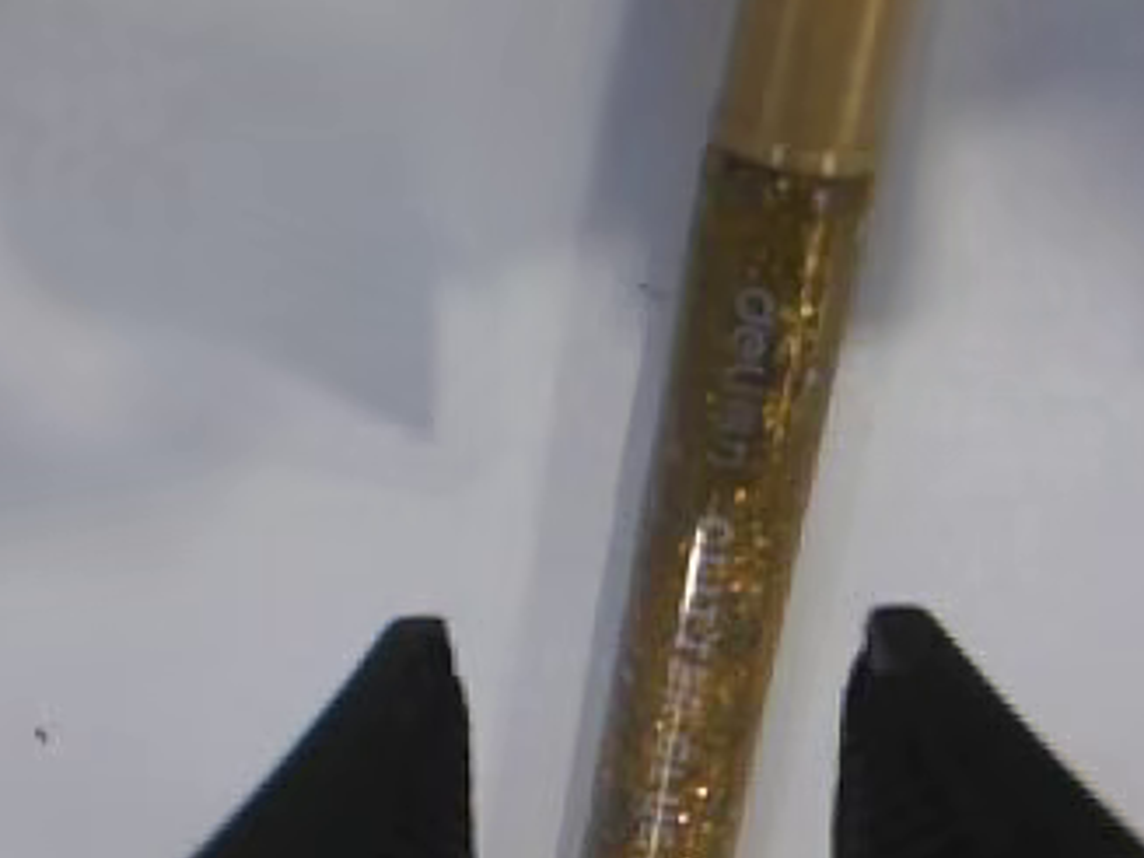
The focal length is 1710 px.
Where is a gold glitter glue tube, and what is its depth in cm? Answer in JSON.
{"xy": [785, 183], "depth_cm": 13.6}
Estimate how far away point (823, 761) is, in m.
0.168
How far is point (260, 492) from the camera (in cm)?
16.0
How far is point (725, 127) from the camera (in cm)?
13.8
